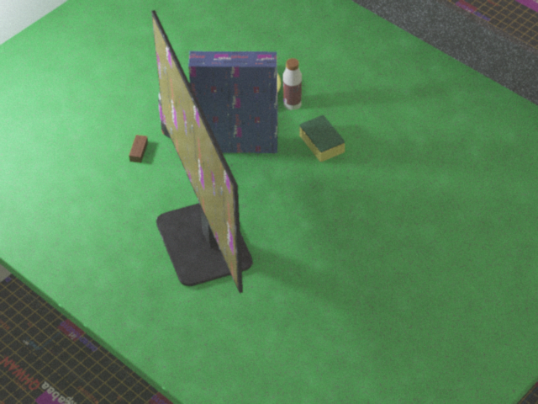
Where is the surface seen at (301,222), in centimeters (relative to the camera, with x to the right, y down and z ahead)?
(7.3, 4.7, 305.5)

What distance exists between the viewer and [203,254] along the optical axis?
117.52 inches

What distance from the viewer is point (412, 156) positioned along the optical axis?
10.448 feet

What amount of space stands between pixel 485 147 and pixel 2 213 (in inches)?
44.88

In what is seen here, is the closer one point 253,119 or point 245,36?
point 253,119

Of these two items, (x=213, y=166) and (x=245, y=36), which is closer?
(x=213, y=166)

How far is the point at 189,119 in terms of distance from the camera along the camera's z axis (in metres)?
2.749

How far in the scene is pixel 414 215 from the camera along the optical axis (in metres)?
3.064

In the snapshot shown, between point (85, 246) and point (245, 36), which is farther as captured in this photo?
point (245, 36)

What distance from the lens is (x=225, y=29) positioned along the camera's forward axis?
349.0 cm

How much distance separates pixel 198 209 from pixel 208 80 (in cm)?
29.4

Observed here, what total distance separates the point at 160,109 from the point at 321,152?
0.391 m

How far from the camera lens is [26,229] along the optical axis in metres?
3.053

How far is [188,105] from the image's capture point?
2717mm

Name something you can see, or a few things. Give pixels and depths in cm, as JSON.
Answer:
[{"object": "monitor", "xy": [207, 179], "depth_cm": 274.4}, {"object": "box", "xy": [238, 98], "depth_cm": 306.3}]

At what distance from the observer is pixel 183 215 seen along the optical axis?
3.060 m

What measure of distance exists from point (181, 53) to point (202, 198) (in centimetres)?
68.7

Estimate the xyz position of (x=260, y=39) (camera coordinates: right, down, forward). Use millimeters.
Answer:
(-23, -418, 3464)
